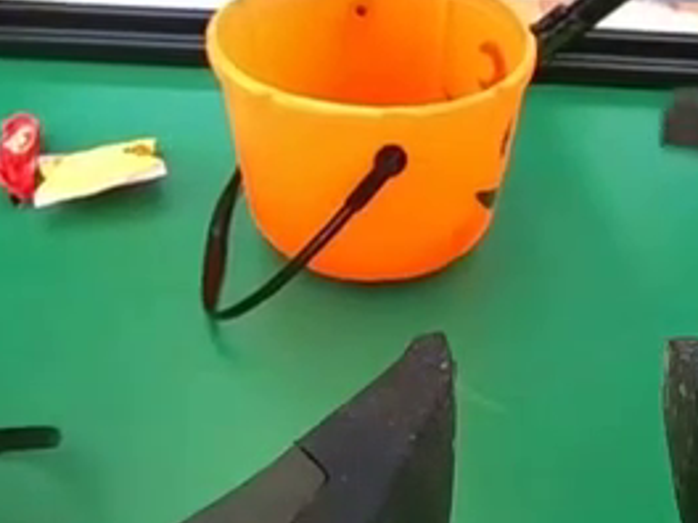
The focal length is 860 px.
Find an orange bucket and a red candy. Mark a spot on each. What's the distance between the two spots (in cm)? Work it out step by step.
Orange bucket: at (374, 56), depth ≈ 56.3 cm
Red candy: at (14, 159), depth ≈ 55.2 cm
Gap across the image ≈ 24.2 cm
Depth gap = 56.3 - 55.2 = 1.1 cm
Straight-line distance = √(gap across the image² + depth gap²) = √(24.2² + 1.1²) = 24.2 cm
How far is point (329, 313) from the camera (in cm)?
48.8
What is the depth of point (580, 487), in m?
0.408
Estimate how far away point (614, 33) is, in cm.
73.6
